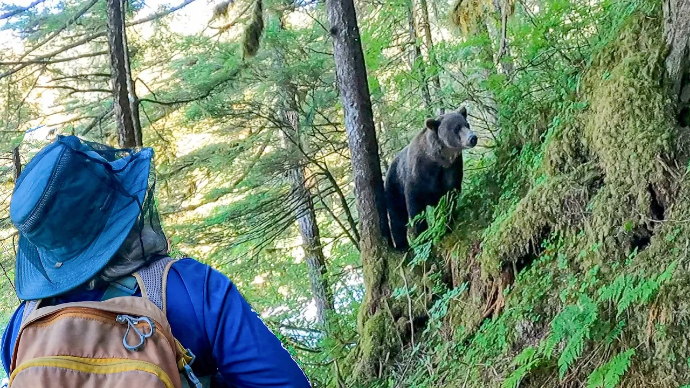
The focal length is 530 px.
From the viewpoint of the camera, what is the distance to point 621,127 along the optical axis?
375cm

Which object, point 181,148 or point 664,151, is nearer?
point 664,151

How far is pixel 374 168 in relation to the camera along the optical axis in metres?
5.35

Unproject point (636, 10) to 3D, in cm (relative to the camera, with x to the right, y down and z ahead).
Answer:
(221, -139, 402)

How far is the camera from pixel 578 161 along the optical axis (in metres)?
4.16

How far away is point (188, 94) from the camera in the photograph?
8086 mm

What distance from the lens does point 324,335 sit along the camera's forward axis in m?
7.84

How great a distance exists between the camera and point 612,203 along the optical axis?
366cm

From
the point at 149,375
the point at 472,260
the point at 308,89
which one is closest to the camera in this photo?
the point at 149,375

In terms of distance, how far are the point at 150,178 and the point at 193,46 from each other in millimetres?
7716

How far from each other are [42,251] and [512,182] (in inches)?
165

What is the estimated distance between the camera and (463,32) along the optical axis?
7625 mm

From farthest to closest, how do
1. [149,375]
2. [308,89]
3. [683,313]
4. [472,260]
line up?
[308,89] → [472,260] → [683,313] → [149,375]

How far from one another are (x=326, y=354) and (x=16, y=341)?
18.2 ft

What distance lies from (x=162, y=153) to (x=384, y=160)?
392 centimetres

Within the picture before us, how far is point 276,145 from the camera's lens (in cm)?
936

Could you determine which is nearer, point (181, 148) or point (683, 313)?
point (683, 313)

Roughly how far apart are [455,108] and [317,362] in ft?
12.6

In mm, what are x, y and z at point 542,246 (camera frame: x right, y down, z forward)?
(1530, 404, 4121)

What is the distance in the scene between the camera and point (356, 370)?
17.8ft

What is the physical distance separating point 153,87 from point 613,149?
26.5 ft

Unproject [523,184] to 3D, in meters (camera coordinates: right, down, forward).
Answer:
(1.60, -0.09, 4.78)

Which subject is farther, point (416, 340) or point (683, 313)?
point (416, 340)
